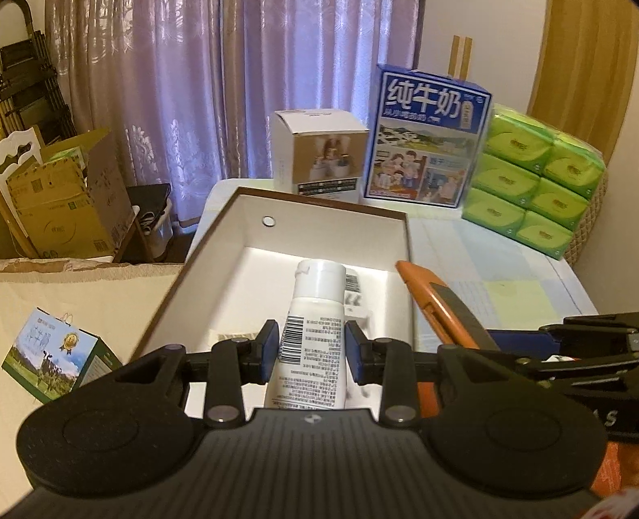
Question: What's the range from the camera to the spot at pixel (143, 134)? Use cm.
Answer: 129 cm.

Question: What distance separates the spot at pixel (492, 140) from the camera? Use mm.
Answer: 472 mm.

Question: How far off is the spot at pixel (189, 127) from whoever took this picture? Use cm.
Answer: 132 cm.

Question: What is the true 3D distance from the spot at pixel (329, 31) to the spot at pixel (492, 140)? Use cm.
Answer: 100 cm.

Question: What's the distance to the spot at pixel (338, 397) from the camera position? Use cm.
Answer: 12 cm.

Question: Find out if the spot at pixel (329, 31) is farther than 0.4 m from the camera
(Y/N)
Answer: Y.

